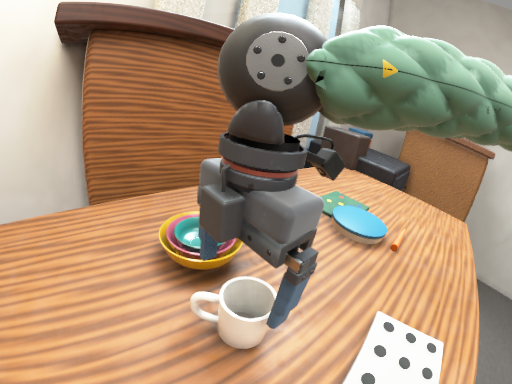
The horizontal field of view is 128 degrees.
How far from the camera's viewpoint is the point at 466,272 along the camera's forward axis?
432 mm

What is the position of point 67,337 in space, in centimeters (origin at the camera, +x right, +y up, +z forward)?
(-24.2, -18.7, 18.0)

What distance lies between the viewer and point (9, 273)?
0.689ft

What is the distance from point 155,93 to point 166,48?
0.138 m

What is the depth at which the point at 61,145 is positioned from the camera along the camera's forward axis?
595 millimetres

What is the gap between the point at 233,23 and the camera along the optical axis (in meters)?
0.843

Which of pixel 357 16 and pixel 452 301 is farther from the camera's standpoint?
pixel 357 16

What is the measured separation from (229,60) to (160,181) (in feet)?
2.160

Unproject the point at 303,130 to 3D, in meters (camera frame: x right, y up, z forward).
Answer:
(0.284, 0.368, 1.319)

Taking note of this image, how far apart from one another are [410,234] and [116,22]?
3.331 ft

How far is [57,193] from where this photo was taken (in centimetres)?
63.8

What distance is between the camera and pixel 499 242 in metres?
1.367

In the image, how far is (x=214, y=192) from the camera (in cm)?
16.5

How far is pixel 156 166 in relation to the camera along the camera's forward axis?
0.680 meters

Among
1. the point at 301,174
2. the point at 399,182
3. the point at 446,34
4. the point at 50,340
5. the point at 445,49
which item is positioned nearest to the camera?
the point at 445,49

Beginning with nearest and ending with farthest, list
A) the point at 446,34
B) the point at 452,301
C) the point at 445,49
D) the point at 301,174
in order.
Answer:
the point at 445,49, the point at 452,301, the point at 301,174, the point at 446,34

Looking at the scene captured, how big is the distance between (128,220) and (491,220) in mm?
2876

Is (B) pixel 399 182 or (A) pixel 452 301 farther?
(B) pixel 399 182

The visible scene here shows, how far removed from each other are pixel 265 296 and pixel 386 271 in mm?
322

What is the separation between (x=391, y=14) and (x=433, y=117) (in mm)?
2974

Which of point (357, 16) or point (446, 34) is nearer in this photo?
point (357, 16)

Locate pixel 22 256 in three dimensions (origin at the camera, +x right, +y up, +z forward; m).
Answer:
(-0.433, -0.120, 0.254)

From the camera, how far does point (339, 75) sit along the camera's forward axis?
0.118 m
